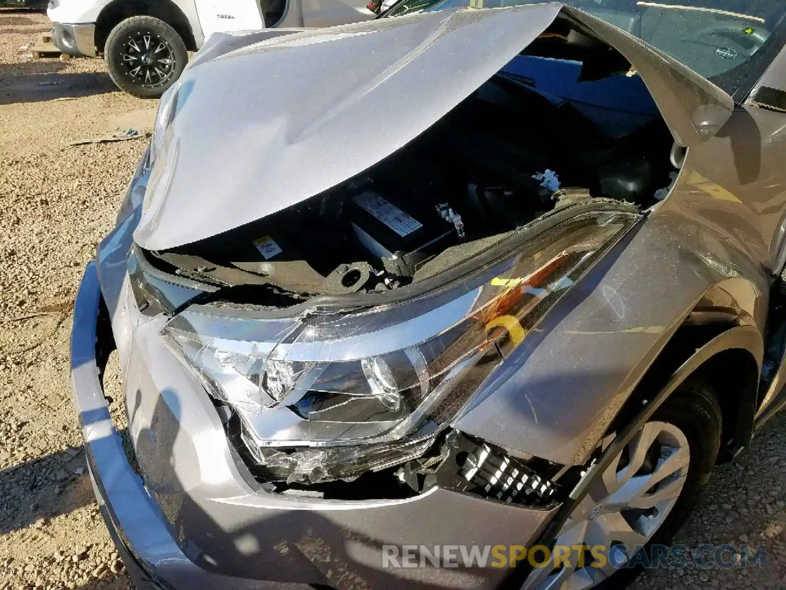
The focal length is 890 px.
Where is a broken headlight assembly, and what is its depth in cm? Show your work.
Pixel: (377, 357)
Endpoints: (236, 412), (636, 220)
Size in pixels = √((636 - 236)² + (412 - 220)²) = 444 px
True size ≈ 60.1 cm
Distance = focal length · true size / size in pixels = 890 · 60.1 / 444 = 120.5 cm
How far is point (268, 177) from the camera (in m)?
1.34
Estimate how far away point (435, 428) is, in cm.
116.1
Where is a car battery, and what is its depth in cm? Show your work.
Pixel: (399, 230)
Endpoints: (344, 210), (450, 245)
Size in pixels = √((450 - 344)² + (245 - 210)²) = 112 px
True size ≈ 18.3 cm
Distance = focal length · true size / size in pixels = 890 · 18.3 / 112 = 145.4 cm
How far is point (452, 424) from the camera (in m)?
1.16
